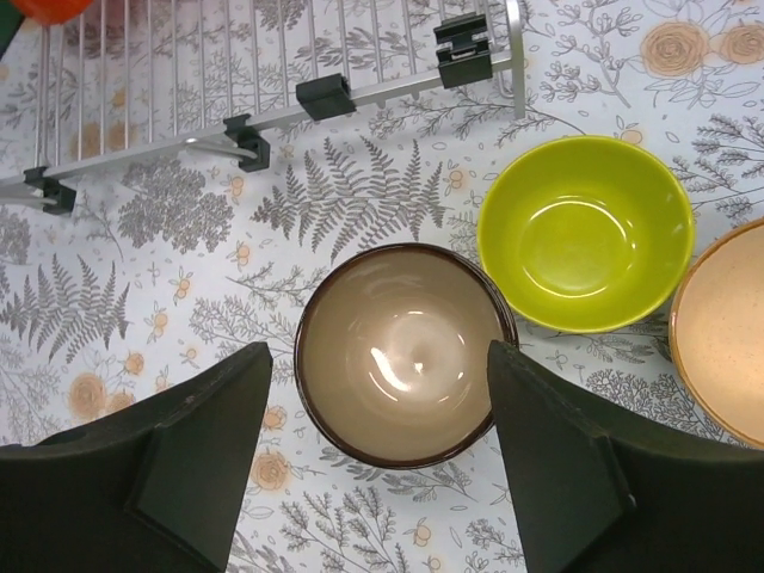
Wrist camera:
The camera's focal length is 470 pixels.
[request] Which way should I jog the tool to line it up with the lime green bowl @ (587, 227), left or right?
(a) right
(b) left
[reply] a
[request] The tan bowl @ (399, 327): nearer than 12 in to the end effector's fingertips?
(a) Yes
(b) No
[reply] a
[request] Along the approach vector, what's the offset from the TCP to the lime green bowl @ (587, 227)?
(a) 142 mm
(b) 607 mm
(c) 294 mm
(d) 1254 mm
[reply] a
